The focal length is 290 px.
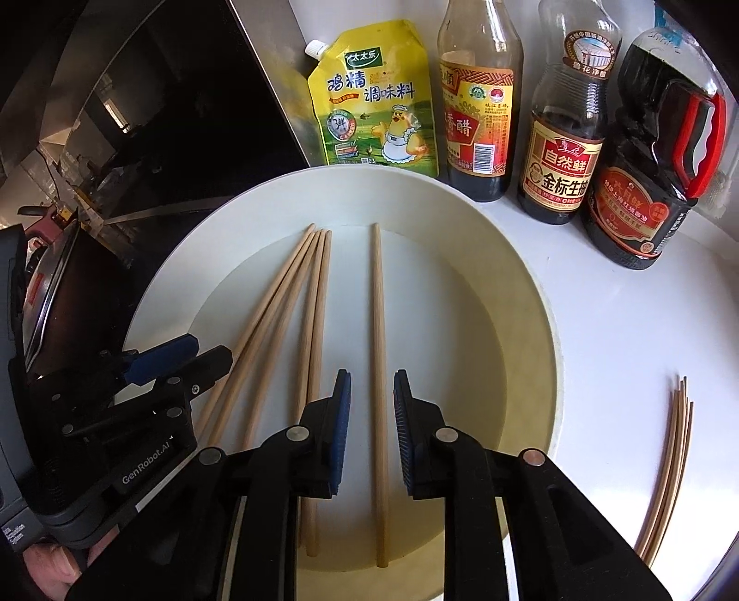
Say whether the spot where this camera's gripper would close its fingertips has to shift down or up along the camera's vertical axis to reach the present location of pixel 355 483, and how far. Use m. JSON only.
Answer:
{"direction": "down", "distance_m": 0.062}

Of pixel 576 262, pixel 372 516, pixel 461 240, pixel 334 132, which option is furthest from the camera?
pixel 334 132

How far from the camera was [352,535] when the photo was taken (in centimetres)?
13.1

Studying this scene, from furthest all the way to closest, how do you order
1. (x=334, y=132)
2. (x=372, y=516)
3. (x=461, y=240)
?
(x=334, y=132)
(x=461, y=240)
(x=372, y=516)

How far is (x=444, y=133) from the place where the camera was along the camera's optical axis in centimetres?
23.4

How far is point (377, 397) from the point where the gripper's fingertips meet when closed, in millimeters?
37

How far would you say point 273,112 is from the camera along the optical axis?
20.1 centimetres

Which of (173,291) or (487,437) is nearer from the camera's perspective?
(487,437)

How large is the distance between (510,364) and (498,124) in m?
0.173

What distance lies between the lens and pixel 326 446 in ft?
0.247

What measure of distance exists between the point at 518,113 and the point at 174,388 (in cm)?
28.7

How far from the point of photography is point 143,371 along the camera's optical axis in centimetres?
12.4

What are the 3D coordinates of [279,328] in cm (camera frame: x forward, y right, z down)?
(19.8, -6.6, 1.0)

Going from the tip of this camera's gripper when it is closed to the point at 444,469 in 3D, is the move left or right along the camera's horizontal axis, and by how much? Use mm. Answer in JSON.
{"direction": "right", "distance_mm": 19}

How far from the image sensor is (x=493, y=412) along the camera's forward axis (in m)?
0.148

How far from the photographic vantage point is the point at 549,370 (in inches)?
4.02

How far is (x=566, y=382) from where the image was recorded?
0.537 feet

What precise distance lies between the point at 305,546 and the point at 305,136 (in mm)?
346

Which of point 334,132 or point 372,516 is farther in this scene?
point 334,132

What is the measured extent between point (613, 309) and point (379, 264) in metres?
0.201

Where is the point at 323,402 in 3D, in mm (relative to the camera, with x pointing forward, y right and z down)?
(98, -17, 32)

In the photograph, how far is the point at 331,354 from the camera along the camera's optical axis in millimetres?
185

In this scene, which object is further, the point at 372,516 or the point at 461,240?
the point at 461,240

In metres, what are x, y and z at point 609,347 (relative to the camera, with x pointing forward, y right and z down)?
(0.163, 0.187, 0.025)

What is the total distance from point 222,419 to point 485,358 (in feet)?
0.601

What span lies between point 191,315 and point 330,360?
14.8 centimetres

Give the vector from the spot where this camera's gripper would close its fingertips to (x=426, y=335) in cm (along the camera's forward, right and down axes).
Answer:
(4.8, 3.4, -2.3)
